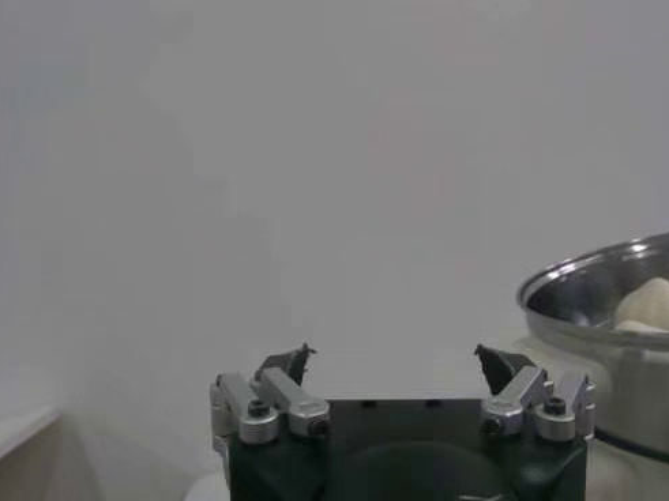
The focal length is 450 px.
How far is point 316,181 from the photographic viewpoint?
648 millimetres

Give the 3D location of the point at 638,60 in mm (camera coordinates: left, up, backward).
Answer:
(-444, 278, -617)

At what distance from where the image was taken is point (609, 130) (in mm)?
632

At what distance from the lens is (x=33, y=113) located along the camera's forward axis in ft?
2.091

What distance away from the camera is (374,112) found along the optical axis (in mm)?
637

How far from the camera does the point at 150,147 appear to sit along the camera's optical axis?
64.4cm

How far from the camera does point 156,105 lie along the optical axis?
638 mm

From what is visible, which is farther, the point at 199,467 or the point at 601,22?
the point at 199,467

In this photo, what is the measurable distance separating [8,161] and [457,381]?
2.341 ft

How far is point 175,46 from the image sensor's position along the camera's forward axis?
24.78 inches

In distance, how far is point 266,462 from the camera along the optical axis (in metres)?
0.140

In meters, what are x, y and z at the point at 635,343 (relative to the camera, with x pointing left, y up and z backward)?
(-0.162, -0.050, -0.228)

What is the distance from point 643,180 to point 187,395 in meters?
0.758

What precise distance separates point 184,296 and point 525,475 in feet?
1.983

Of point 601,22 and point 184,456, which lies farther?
point 184,456

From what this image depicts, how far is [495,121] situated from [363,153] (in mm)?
198

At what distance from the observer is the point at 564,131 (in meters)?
0.635

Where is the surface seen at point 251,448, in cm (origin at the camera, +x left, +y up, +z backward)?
(2.7, -6.5, -14.8)

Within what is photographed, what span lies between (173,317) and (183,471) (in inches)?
9.52

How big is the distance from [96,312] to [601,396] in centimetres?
65.1
